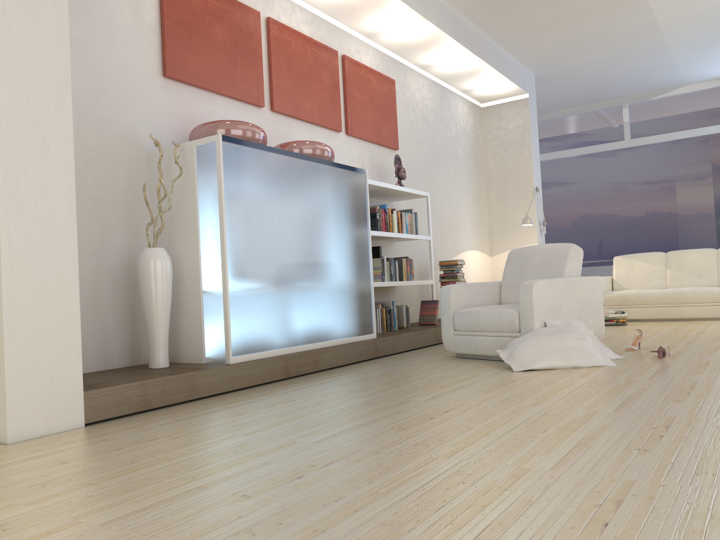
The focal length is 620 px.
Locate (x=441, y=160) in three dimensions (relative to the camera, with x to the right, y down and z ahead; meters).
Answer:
(1.05, -1.40, 8.00)

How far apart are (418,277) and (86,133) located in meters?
4.28

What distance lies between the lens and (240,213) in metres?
3.89

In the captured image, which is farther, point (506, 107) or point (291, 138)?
point (506, 107)

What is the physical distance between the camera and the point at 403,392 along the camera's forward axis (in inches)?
133

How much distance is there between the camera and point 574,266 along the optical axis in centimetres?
477

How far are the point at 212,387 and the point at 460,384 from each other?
1416 mm

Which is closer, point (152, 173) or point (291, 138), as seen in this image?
point (152, 173)

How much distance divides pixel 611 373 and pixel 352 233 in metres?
2.18

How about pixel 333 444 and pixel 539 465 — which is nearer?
pixel 539 465

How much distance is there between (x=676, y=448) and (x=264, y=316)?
8.52 ft

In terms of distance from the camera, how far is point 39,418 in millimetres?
2725

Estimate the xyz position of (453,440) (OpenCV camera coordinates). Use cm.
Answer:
(34, 62, 228)

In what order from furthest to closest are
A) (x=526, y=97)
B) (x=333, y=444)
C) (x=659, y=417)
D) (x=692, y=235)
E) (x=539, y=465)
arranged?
(x=692, y=235) > (x=526, y=97) > (x=659, y=417) > (x=333, y=444) > (x=539, y=465)

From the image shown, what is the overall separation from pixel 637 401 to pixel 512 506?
151 centimetres

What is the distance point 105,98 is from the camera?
3918 millimetres

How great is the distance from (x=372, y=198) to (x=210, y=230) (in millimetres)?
2922

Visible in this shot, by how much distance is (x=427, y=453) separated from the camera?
6.96 feet

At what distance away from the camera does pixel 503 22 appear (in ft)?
23.7

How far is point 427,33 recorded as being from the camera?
21.6 ft

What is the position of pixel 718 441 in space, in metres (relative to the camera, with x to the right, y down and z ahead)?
(1.20, 0.57, 2.09)

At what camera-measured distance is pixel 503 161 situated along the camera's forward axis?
29.9ft

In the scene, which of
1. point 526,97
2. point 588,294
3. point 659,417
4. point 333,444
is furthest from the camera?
point 526,97
